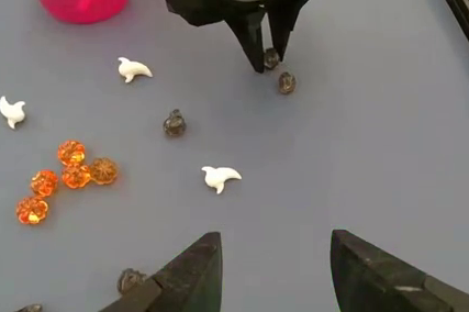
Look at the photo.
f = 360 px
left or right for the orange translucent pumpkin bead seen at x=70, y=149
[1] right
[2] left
2
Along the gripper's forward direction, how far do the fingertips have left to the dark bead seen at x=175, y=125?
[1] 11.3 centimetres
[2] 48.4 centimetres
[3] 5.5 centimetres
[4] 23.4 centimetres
4
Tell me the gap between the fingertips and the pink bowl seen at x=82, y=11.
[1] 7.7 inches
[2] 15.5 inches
2
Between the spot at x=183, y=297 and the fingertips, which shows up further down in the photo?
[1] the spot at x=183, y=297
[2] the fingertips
1
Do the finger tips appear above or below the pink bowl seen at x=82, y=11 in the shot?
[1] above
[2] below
2
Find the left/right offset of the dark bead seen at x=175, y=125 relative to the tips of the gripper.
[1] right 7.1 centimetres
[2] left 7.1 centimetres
2
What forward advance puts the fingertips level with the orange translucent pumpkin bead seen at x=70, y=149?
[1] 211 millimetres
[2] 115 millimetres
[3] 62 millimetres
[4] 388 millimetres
1
